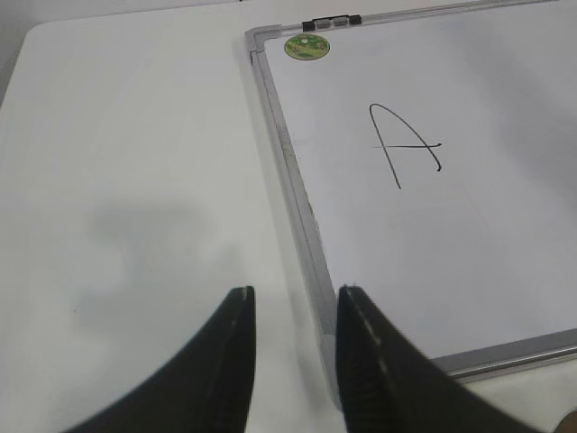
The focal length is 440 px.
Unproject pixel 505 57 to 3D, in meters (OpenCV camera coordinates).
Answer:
(0.268, -0.179, 0.555)

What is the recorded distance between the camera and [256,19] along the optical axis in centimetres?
62.3

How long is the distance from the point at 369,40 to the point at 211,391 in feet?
1.891

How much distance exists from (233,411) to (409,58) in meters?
0.546

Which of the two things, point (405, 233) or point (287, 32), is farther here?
point (287, 32)

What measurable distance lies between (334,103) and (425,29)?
0.199 m

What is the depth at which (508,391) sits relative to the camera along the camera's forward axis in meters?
0.311

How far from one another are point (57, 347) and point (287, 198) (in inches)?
8.81

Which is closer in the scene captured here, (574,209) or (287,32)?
(574,209)

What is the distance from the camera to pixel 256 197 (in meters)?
0.427

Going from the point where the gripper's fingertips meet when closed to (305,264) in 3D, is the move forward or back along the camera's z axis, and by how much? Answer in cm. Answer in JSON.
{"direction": "forward", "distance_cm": 25.7}

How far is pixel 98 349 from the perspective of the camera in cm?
33.8

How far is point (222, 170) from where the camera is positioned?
17.65 inches

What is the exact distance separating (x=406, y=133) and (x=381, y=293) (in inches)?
7.60

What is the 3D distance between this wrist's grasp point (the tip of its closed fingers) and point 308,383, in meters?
0.222

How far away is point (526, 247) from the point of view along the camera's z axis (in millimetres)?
383

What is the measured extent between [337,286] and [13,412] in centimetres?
24.9

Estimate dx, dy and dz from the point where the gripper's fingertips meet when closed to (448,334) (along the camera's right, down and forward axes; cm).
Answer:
(11.7, 6.4, 21.6)

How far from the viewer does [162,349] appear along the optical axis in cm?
33.7

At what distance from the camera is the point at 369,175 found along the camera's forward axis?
0.436m

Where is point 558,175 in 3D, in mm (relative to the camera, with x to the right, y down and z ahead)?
(262, -26, 434)

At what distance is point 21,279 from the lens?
0.375 m

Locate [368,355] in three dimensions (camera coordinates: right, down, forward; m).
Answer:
(0.015, 0.030, 0.086)

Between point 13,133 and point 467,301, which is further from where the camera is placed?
point 13,133

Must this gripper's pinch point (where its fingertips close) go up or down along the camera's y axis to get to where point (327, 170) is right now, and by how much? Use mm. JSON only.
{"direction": "up", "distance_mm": 66}
